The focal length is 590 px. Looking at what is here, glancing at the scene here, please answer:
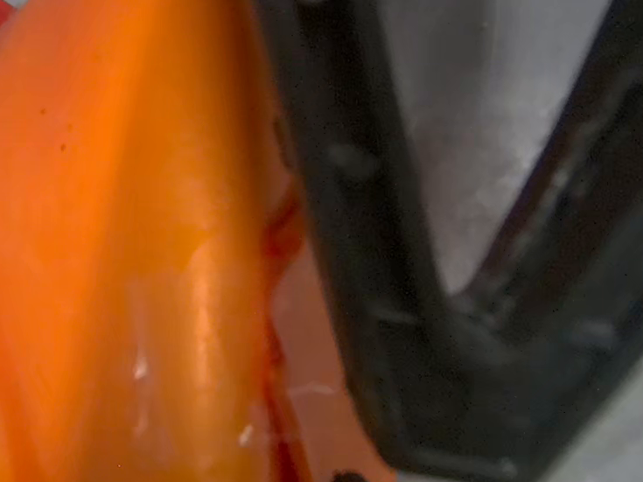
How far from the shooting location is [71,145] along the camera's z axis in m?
0.082

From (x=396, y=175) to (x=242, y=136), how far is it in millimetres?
30

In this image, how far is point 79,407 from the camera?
72 millimetres

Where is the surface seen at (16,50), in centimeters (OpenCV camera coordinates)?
(-5.8, -3.4, 10.1)

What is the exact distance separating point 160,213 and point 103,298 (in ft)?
0.043

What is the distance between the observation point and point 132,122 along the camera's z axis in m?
0.076

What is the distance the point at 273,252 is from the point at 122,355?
22 millimetres

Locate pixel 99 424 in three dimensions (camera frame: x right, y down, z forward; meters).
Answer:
(-0.027, 0.021, 0.070)

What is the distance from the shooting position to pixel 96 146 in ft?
0.258

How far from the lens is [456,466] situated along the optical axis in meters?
0.067

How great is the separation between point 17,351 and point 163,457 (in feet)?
0.103

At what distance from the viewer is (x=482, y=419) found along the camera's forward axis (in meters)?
0.065

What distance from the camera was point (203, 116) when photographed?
0.076 meters

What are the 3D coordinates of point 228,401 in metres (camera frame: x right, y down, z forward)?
(-0.011, 0.017, 0.067)

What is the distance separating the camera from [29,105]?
92mm

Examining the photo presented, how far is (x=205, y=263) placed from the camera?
2.76 inches
